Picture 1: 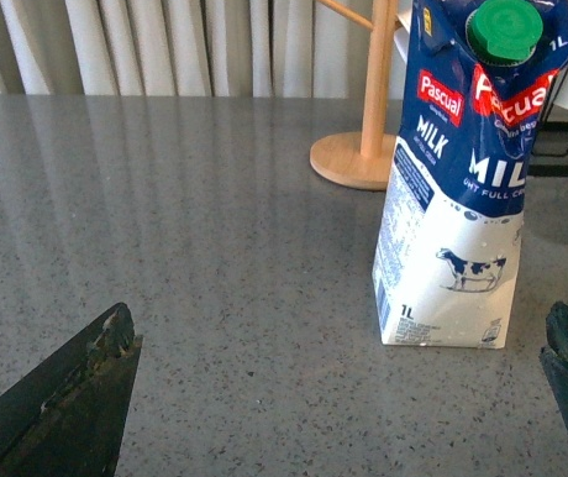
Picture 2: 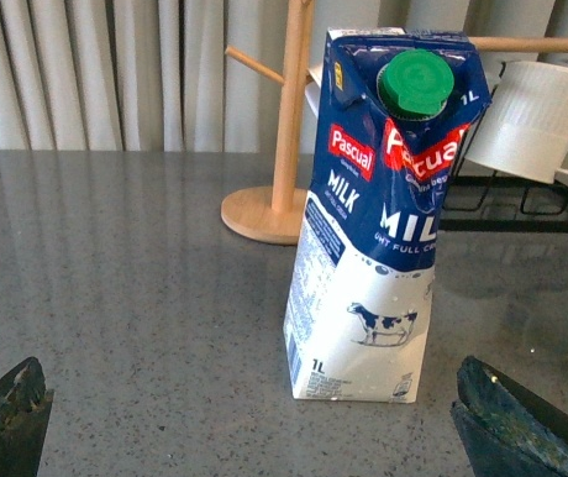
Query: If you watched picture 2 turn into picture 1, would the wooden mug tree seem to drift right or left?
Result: right
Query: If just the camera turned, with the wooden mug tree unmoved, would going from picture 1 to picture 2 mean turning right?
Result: yes
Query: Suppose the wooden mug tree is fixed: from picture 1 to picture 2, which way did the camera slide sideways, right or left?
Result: right
